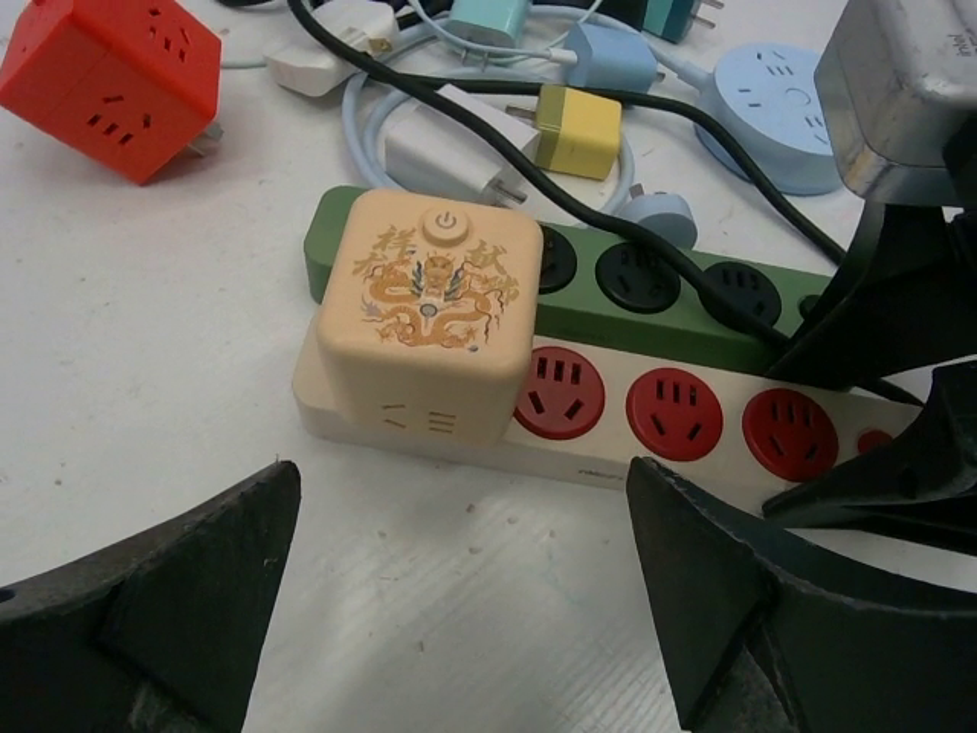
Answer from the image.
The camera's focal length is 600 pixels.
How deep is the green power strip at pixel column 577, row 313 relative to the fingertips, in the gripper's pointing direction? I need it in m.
0.097
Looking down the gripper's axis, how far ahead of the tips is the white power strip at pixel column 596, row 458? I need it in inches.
1.4
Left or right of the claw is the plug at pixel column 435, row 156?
left
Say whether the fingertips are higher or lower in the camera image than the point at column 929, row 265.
lower
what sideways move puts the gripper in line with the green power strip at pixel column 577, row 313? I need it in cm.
4.1 right
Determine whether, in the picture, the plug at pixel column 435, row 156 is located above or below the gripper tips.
above
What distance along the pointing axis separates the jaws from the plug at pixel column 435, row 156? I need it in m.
0.176
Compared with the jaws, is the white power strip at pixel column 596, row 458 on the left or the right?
right
